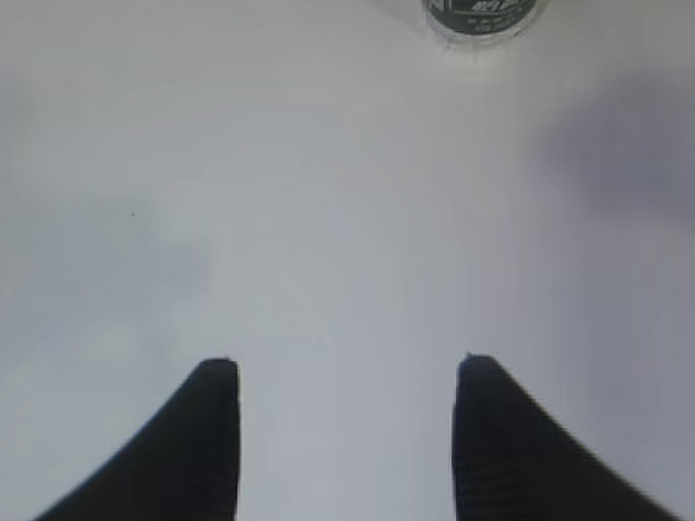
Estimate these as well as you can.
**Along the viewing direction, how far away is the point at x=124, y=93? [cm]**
The camera is 41.1 cm from the point at x=124, y=93.

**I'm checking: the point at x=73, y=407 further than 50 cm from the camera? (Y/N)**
N.

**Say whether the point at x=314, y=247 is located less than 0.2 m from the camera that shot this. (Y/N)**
N.

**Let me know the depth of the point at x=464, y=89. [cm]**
The camera is 39.0 cm from the point at x=464, y=89.

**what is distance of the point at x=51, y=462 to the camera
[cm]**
Maybe 38.4 cm.

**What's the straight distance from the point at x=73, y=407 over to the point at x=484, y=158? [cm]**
The distance is about 24.1 cm.

